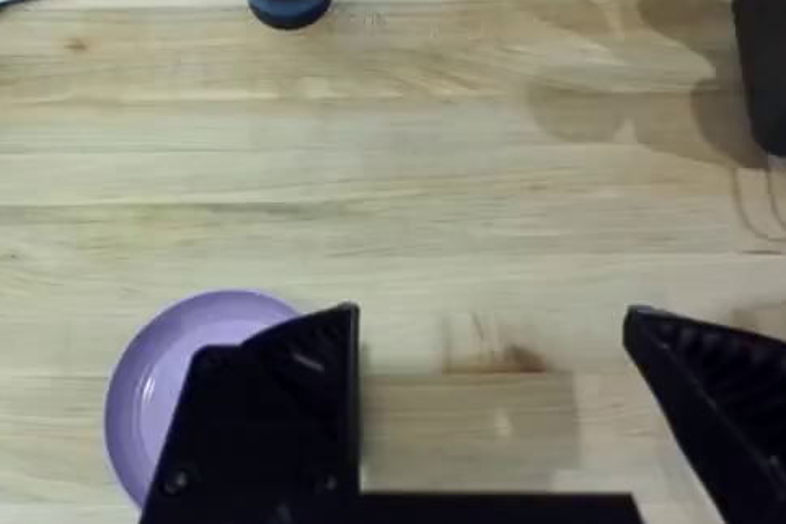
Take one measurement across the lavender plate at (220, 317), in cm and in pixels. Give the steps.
Actual size ≈ 14.9 cm
Opposite edges: (110, 455), (244, 291)
Apparent size = √((244 − 110)² + (455 − 291)²) = 212 px
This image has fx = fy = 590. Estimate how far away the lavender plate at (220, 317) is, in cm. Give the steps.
Depth = focal length × actual size ÷ apparent size = 590 × 14.9 ÷ 212 = 41.5 cm
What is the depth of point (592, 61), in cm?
51.5
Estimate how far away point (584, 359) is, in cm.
45.1
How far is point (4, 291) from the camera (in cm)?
47.8
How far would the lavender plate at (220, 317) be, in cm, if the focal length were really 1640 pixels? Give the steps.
Depth = focal length × actual size ÷ apparent size = 1640 × 14.9 ÷ 212 = 115.3 cm
